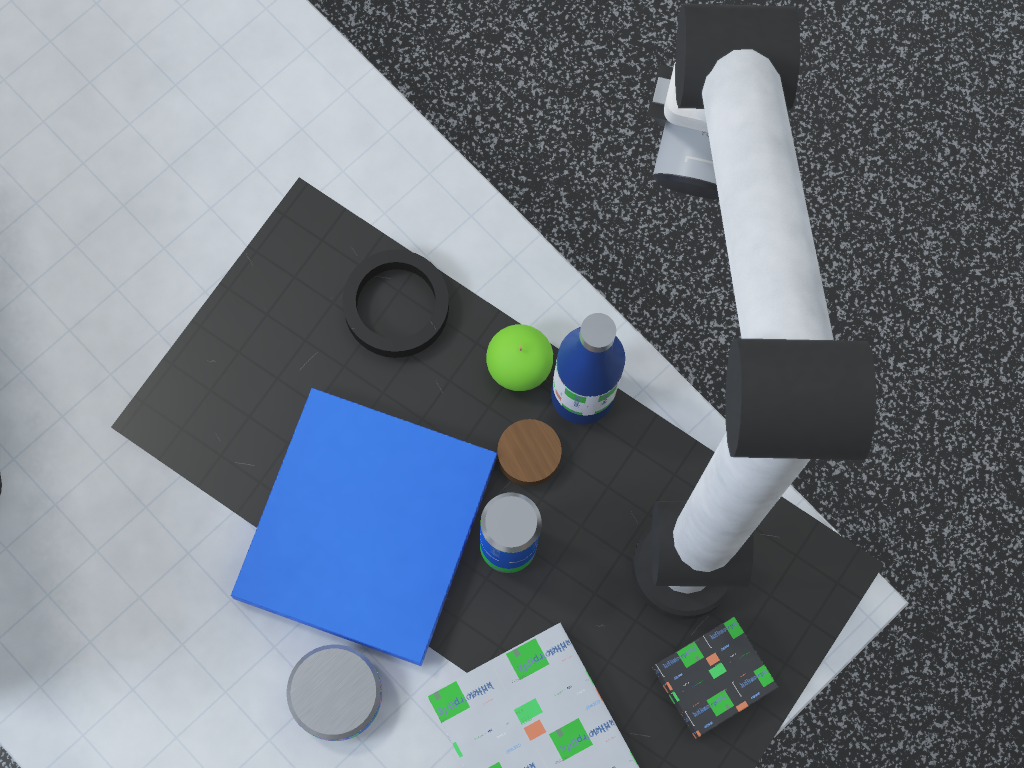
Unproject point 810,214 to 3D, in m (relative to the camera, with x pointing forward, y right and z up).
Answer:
(2.735, 0.429, 0.244)

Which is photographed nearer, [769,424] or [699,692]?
[769,424]

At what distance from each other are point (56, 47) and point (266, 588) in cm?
58.9

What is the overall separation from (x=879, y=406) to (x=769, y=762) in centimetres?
51.9

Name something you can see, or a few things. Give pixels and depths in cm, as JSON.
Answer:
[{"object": "box", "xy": [714, 677], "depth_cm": 172.6}, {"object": "can", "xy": [509, 532], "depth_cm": 164.8}]

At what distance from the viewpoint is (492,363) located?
177.7cm

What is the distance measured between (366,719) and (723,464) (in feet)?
1.82

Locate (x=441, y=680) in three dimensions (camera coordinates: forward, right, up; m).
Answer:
(1.751, -0.065, -0.273)

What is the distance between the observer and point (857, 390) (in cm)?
111.9

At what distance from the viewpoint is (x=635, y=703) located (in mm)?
1749

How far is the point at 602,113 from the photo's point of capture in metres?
2.77

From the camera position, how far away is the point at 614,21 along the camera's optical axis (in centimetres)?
279.9

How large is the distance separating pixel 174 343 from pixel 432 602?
0.35 metres

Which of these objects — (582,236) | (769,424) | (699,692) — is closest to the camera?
(769,424)

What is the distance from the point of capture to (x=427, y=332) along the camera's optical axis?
1803mm

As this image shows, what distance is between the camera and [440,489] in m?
1.76

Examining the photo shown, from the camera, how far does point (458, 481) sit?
176.7 cm

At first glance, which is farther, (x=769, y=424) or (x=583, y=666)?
(x=583, y=666)
